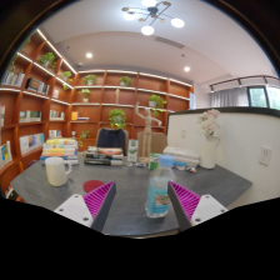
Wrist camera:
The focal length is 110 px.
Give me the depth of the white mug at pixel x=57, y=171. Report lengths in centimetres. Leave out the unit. 27.7
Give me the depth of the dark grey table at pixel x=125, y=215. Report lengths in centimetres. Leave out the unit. 23.5
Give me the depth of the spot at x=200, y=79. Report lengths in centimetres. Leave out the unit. 234.2
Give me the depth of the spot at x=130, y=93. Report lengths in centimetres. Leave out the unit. 249.5
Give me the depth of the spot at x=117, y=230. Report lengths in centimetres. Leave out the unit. 17.6
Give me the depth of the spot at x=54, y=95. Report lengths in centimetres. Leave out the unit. 150.6
